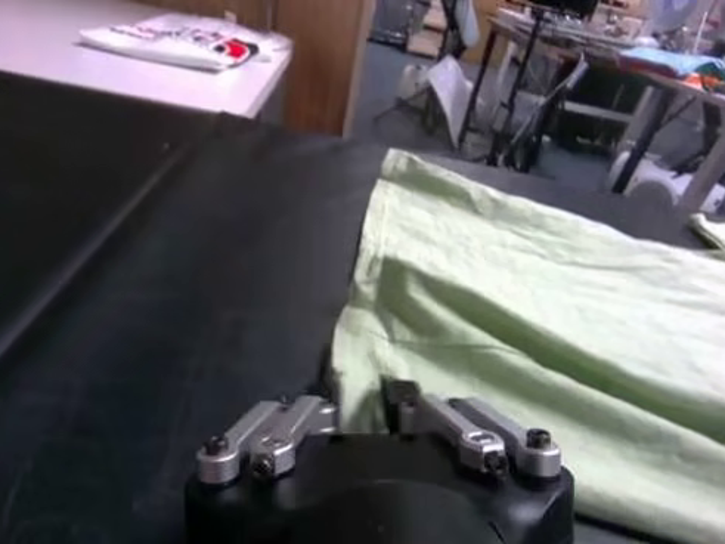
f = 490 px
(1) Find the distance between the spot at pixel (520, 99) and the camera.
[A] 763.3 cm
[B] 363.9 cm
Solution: [B]
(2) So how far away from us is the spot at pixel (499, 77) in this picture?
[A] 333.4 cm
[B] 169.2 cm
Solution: [A]
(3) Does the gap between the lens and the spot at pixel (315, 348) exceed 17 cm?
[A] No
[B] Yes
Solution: [B]
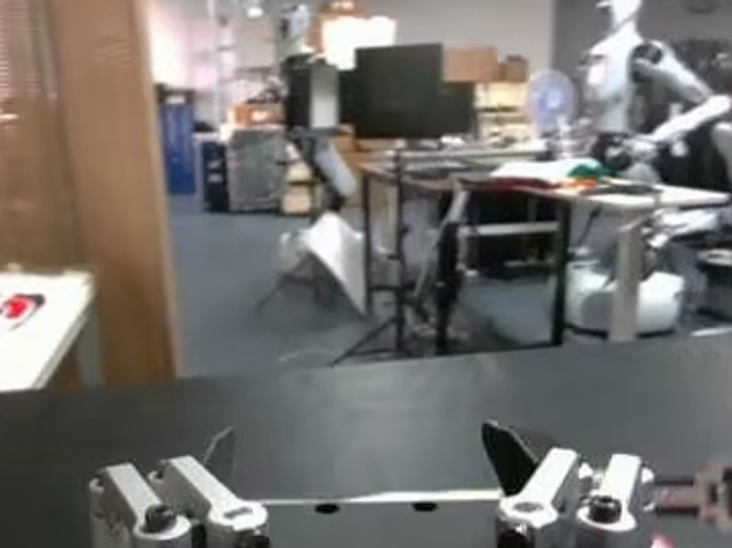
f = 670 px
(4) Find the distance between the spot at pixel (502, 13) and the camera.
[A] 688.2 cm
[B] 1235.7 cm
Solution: [A]
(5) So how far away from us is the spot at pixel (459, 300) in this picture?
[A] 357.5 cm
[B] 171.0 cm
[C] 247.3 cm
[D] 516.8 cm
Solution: [A]
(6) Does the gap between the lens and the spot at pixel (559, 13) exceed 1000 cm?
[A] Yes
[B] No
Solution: [B]
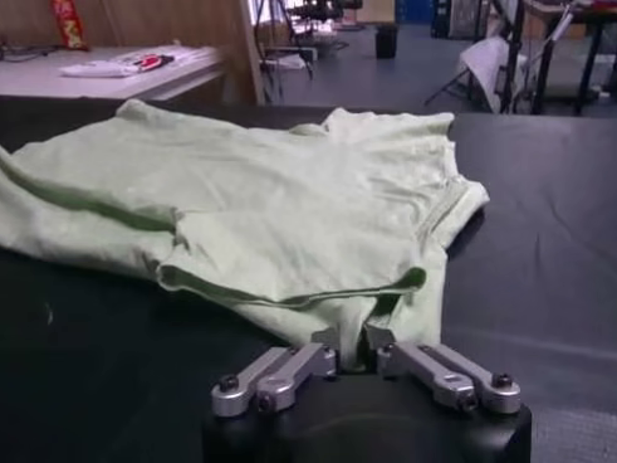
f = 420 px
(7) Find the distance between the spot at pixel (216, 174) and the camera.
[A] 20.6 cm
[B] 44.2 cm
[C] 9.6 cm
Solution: [B]
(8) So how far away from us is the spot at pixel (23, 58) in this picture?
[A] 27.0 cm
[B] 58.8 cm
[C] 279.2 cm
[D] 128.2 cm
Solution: [D]
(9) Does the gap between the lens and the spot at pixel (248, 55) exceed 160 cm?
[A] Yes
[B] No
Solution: [B]
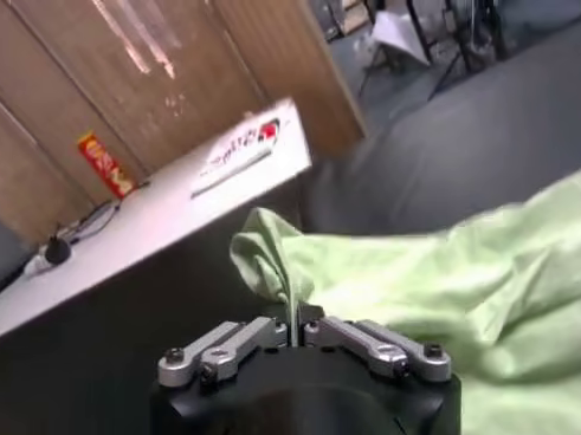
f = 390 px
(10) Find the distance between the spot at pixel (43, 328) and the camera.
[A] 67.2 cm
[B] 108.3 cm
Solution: [A]
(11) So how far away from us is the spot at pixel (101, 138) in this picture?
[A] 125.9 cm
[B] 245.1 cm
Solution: [A]
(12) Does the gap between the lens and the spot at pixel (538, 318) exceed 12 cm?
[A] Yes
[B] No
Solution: [A]
